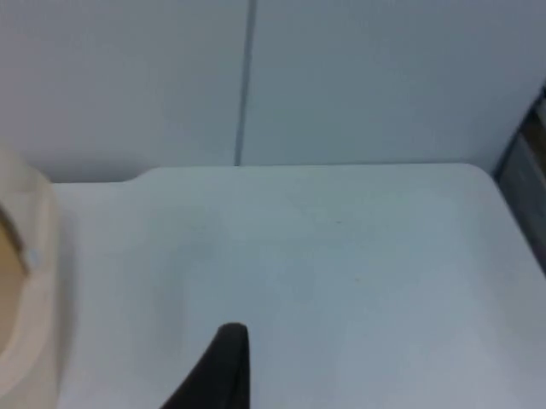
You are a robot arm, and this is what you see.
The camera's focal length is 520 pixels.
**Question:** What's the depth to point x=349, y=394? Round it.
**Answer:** 21 inches

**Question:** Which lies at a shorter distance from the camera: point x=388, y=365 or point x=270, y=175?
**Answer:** point x=388, y=365

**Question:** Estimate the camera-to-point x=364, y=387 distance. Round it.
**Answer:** 21 inches

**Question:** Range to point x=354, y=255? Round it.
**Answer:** 25 inches

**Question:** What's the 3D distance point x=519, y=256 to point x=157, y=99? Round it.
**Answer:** 20 inches

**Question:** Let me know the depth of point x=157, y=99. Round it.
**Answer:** 25 inches

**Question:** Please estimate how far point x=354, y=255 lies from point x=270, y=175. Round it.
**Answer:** 7 inches

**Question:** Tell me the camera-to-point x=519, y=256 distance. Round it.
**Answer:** 26 inches

